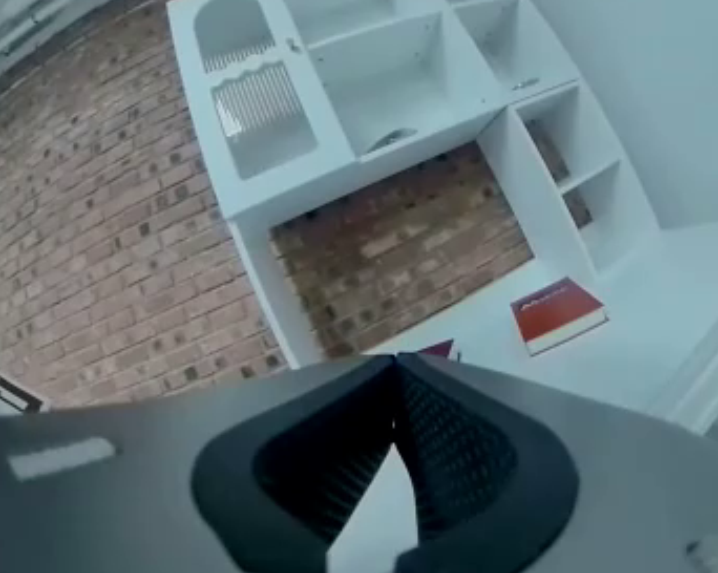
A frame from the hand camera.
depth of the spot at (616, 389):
366 millimeters
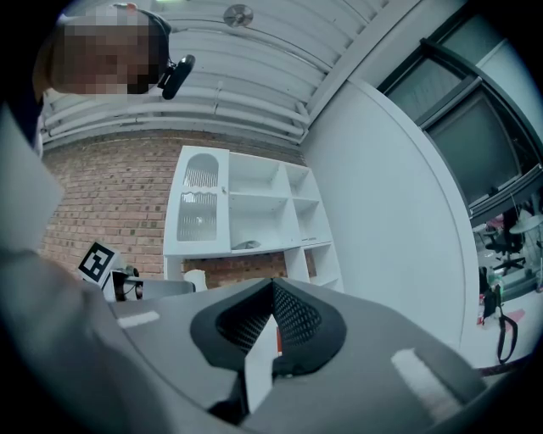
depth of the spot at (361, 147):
885 millimeters
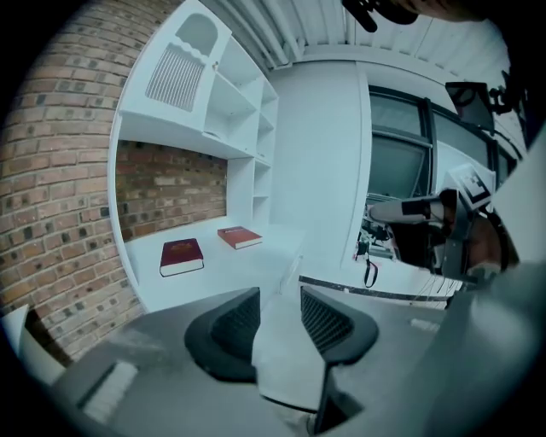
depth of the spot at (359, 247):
1240 millimeters
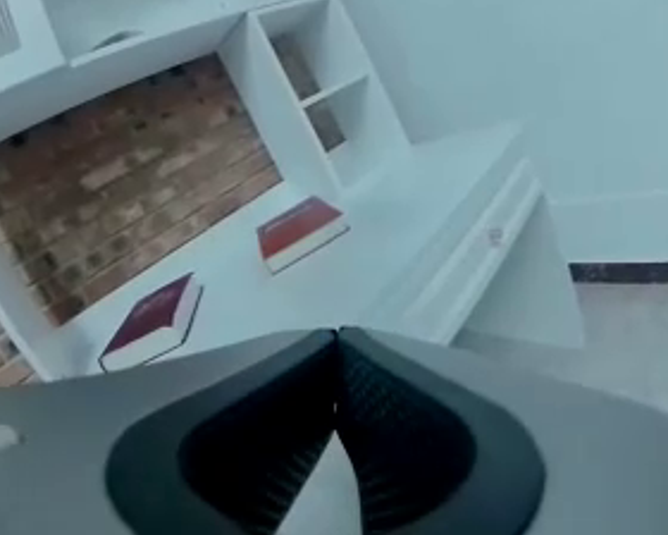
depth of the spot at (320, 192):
890 millimeters
